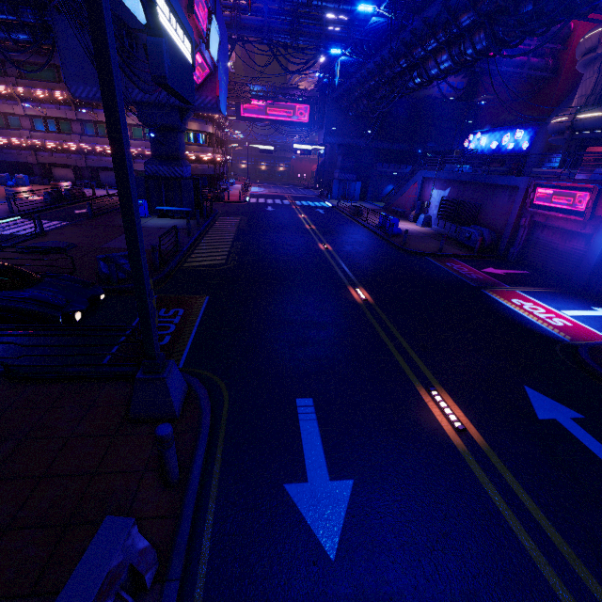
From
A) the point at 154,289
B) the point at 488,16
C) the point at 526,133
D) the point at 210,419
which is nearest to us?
the point at 210,419

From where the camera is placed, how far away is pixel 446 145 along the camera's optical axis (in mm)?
41906

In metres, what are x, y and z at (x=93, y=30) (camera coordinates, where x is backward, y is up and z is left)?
(-3.45, 3.10, 2.37)

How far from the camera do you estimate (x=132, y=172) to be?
4.19m

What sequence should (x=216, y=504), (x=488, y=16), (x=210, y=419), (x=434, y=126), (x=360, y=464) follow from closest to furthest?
(x=216, y=504) → (x=360, y=464) → (x=210, y=419) → (x=488, y=16) → (x=434, y=126)

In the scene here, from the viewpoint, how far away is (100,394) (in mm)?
5945

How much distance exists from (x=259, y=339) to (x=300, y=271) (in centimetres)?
627

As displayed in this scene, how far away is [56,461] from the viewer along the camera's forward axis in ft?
15.2

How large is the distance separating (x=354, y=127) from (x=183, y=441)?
43688 mm

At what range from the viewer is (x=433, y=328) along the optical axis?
32.5 feet

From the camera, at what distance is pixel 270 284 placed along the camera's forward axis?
1241 centimetres

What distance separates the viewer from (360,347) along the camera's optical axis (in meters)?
8.55

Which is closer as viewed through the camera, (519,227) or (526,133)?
(519,227)

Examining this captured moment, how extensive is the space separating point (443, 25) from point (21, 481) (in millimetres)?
24158

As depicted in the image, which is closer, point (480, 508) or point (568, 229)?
point (480, 508)

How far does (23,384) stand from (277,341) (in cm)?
549

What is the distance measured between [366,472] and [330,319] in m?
5.44

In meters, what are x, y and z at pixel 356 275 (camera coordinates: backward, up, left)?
(-14.30, 1.23, -2.61)

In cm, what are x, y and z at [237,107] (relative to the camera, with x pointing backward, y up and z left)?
(-5397, 3466, 1138)

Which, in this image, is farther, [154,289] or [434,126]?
[434,126]

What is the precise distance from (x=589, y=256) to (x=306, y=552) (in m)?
17.6

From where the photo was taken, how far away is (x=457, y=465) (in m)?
5.31

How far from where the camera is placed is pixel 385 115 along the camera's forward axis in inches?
1570
